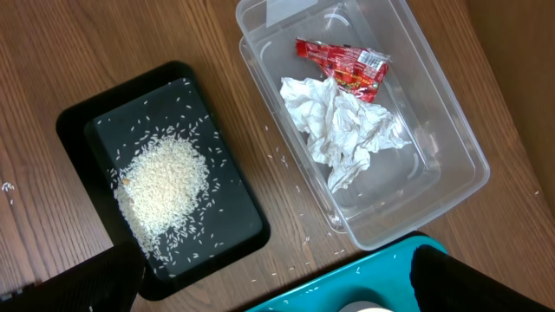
(1) Gripper fingertips to the white napkin at pixel 349,125, straight line: more than 0.18 m? Answer yes or no.
Solution: Yes.
(2) Judging by the photo, are the gripper fingertips left of the teal tray at pixel 373,280 or right of it?
Solution: Left.
(3) Relative to the red shiny snack wrapper, tell me if the black tray at pixel 107,115 is right or left in the image.
Solution: Left.
(4) Which vertical direction in the frame gets the white napkin at pixel 349,125 over to the red shiny snack wrapper?
Solution: Up.
